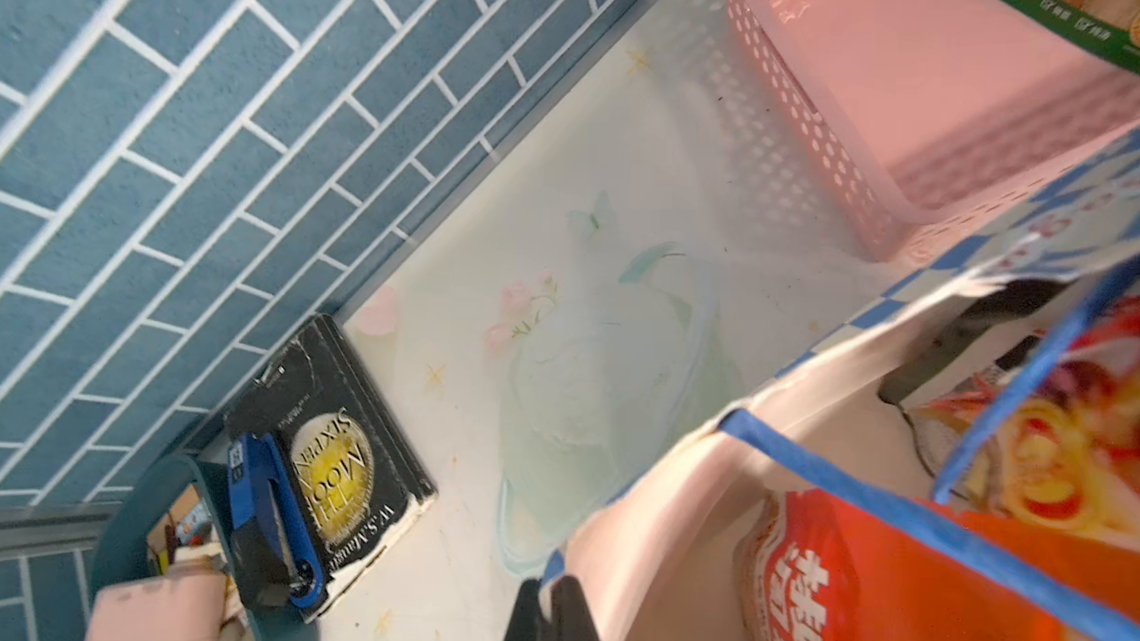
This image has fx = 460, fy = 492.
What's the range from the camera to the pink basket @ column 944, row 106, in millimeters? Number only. 326
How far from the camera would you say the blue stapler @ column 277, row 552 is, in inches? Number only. 14.5
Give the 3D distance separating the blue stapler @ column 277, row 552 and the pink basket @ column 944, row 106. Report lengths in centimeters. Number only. 58.8
